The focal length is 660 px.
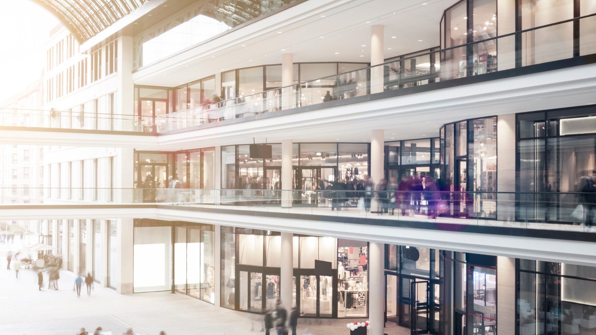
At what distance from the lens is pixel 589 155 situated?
14.8 m

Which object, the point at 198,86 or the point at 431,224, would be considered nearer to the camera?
the point at 431,224

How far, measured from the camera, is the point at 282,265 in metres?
24.8

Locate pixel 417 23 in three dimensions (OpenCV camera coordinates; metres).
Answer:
(3.70, -4.50, 20.56)

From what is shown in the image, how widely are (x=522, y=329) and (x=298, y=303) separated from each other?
483 inches

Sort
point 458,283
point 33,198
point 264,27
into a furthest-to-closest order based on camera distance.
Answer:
point 33,198
point 264,27
point 458,283

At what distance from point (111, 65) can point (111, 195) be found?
372 inches

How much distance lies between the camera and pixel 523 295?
16.0 metres

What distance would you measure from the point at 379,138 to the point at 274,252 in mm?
8975

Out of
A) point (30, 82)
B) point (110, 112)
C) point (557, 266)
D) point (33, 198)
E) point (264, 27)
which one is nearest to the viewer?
point (557, 266)

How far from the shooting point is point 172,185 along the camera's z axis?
1233 inches

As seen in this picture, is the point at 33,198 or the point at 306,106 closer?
the point at 306,106

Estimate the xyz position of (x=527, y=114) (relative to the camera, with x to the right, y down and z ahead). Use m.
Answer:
(5.51, -1.30, 16.17)

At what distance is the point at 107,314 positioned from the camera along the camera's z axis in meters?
27.4

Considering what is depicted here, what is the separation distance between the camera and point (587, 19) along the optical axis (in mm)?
13736

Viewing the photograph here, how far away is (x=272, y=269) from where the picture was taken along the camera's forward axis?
27810mm

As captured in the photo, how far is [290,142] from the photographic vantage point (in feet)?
82.1

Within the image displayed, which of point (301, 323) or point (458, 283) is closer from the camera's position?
point (458, 283)

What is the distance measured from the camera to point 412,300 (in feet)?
80.8

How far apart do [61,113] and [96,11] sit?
1248cm

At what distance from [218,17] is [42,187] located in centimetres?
1115

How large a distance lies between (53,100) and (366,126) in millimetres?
34994

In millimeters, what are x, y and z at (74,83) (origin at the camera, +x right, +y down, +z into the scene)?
(-14981, -5639, 43092)
